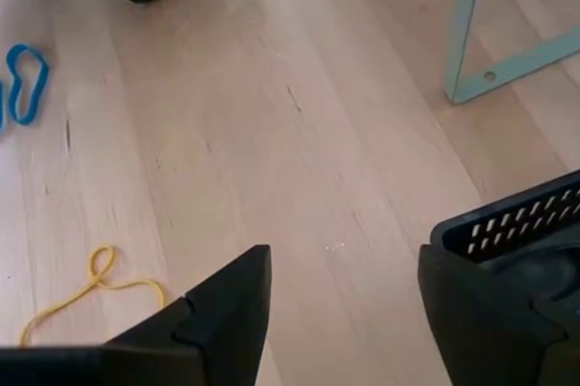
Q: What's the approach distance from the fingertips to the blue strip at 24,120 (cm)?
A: 21
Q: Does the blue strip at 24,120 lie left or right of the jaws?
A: left
